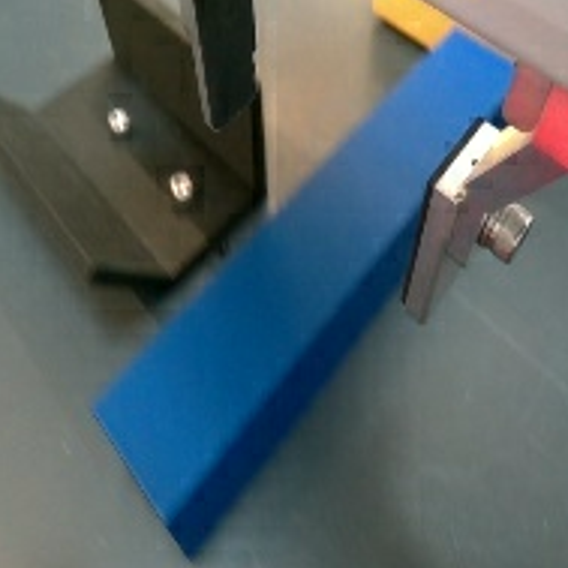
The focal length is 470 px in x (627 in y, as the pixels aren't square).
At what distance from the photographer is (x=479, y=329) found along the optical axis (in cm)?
18.9

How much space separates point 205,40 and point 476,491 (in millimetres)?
151

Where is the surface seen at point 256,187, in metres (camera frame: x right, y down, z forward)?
(-0.012, -0.033, 0.217)

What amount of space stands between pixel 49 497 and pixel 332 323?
0.110m

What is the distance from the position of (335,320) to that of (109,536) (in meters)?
0.094

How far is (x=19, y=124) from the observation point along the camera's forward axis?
0.222 meters

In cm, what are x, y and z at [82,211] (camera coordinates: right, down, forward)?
(-8.2, -2.2, 19.2)

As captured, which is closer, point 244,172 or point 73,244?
point 73,244

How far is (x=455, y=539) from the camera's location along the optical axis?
0.507ft

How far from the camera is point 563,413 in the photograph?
17.2 centimetres

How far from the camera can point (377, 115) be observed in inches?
7.59

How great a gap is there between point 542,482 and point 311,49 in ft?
0.678

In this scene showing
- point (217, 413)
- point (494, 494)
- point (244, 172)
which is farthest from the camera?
point (244, 172)

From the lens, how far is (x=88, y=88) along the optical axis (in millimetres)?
255

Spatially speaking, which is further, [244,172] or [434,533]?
[244,172]

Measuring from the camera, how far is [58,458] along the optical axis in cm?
17.2

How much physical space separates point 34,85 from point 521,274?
0.268m

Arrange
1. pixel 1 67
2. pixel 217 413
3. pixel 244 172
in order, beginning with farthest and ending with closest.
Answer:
pixel 1 67 > pixel 244 172 > pixel 217 413

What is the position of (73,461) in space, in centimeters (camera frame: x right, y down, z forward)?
(-7.7, 4.8, 17.1)

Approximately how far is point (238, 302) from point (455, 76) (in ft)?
0.408

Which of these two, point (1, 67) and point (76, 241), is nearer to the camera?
point (76, 241)

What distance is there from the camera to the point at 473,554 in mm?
152

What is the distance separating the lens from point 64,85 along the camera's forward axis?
26.8 centimetres
